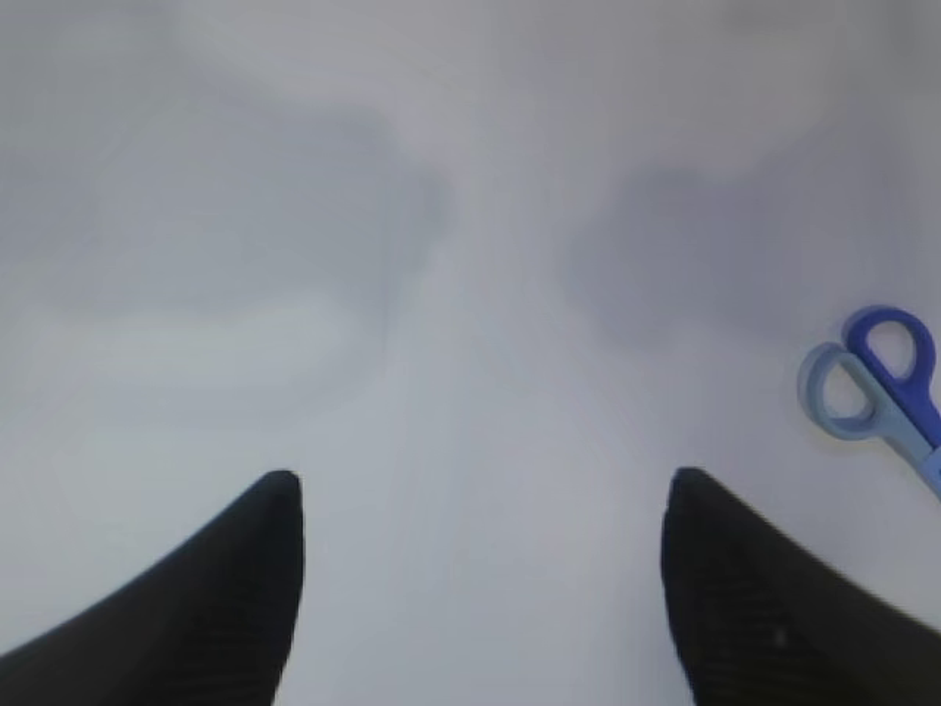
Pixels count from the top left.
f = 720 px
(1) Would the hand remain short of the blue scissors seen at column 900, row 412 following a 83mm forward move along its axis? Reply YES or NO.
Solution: YES
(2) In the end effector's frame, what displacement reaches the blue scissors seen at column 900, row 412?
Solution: right 15.2cm / down 5.0cm / forward 13.5cm
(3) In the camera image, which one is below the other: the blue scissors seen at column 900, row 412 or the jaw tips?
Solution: the jaw tips
